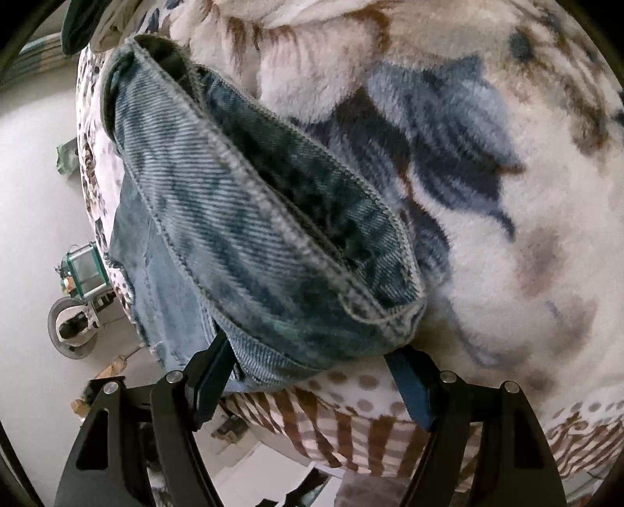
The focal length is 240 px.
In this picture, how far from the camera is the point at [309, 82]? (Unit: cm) 7.6 cm
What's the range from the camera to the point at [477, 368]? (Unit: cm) 8.3 cm
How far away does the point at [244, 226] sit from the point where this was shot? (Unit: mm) 73 mm
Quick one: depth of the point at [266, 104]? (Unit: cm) 8.8 cm
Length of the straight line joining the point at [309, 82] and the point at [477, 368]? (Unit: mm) 143 mm
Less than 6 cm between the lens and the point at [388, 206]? nope
